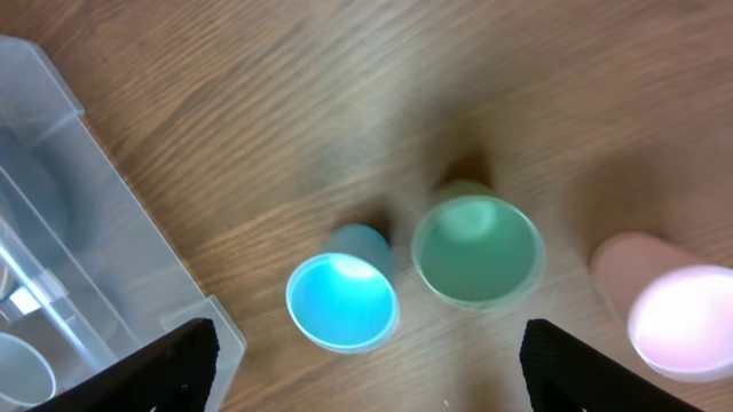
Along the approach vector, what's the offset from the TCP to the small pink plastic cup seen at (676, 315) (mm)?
In the gripper's forward direction, the gap from the tips to the small pink plastic cup seen at (676, 315) measures 123 mm.
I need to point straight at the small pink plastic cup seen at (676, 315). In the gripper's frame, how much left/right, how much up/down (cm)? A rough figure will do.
The sideways and vertical offset from the gripper's axis to the small pink plastic cup seen at (676, 315) is 21 cm right and 10 cm down.
